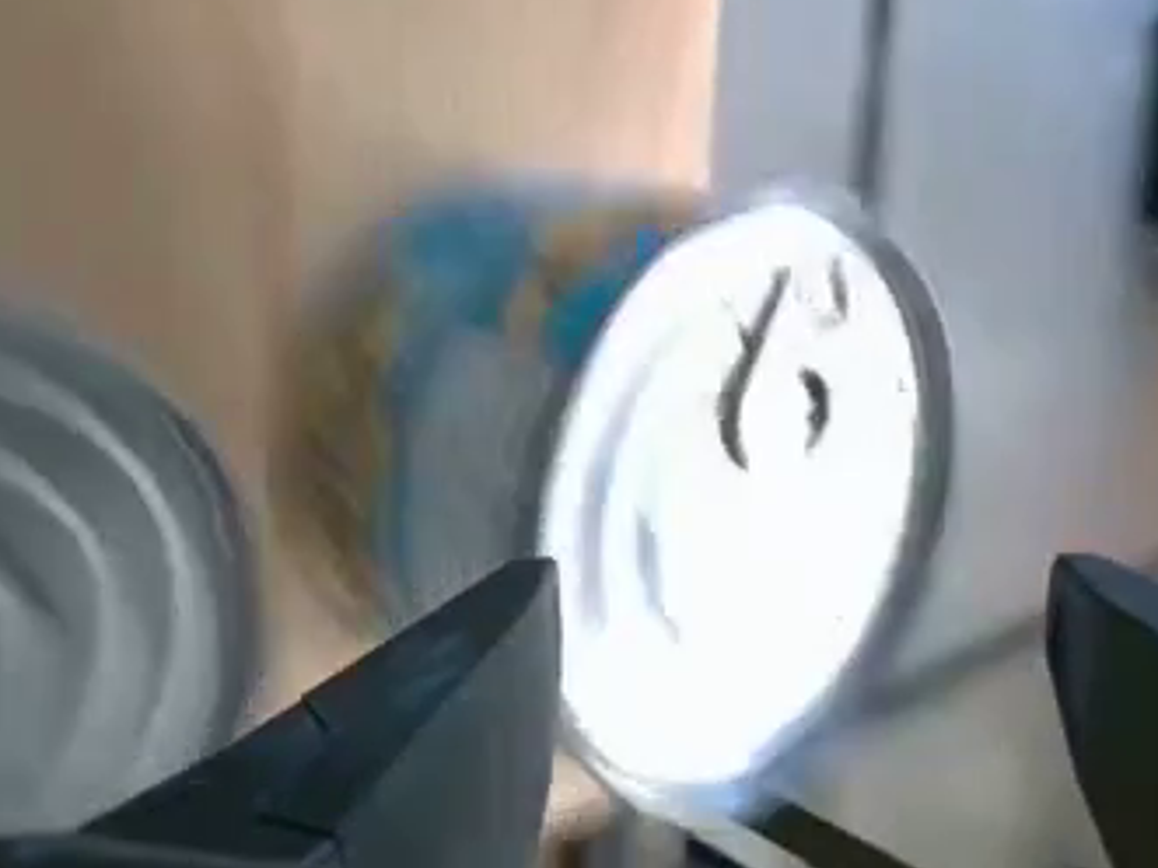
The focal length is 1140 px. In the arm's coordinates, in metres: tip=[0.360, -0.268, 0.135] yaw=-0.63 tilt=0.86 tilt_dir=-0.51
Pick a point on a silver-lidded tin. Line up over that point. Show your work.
Silver-lidded tin: at (746, 491)
Spot straight below the gripper: (461, 477)
Offset right in the picture ≈ 0.027 m
Offset up in the picture ≈ -0.003 m
Picture right, in the arm's axes = (cos(yaw), sin(yaw)) = (cos(-0.63), sin(-0.63)) = (0.808, -0.589)
Picture up, in the arm's axes = (-sin(yaw), cos(yaw)) = (0.589, 0.808)
Move = offset right × picture right + offset up × picture up = 0.027 × (0.808, -0.589) + (-0.003) × (0.589, 0.808) = (0.020, -0.018) m
Goal = tip + move = (0.360, -0.268) + (0.020, -0.018) = (0.380, -0.286) m
Distance to move = √(0.020² + (-0.018)²) = 0.027 m
Lined up before the move (within 0.02 m)? 0.027 ≥ 0.02, so no
